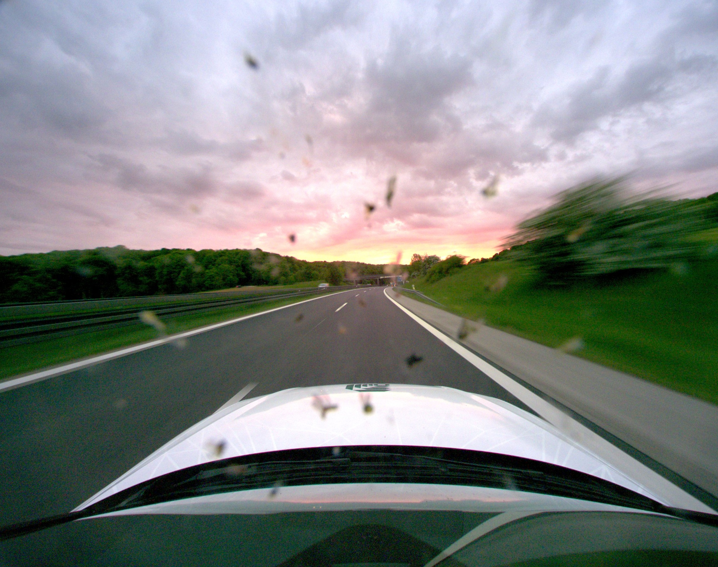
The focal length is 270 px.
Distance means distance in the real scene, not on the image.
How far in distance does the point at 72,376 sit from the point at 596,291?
1536cm

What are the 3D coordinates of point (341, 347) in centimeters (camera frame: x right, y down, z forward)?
(-53, 155, 642)

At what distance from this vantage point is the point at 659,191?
33.0 ft

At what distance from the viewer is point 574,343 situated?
6099 millimetres

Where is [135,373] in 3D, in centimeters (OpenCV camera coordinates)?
(-401, 159, 472)

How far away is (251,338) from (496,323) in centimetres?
781

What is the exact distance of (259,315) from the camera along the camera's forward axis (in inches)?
529

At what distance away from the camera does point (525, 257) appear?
512 inches

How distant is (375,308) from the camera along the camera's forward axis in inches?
646

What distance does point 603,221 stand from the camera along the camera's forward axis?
11.9m

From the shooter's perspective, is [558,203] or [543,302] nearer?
[543,302]

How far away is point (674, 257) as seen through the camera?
376 inches

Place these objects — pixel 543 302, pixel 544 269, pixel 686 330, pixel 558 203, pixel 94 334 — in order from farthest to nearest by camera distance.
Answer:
pixel 544 269, pixel 558 203, pixel 543 302, pixel 94 334, pixel 686 330

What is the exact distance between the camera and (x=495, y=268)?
25733 millimetres

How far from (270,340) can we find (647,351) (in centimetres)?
794

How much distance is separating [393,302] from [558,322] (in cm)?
1440

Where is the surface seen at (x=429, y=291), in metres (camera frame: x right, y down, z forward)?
(8.05, 1.12, 33.14)

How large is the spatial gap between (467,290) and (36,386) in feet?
75.3

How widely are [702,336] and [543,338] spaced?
2840mm

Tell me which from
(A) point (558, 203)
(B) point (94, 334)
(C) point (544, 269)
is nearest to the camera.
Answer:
(B) point (94, 334)

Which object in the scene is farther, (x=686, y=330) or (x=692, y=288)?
(x=692, y=288)

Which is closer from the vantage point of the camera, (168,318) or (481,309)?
(168,318)

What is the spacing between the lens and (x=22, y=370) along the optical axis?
15.7ft
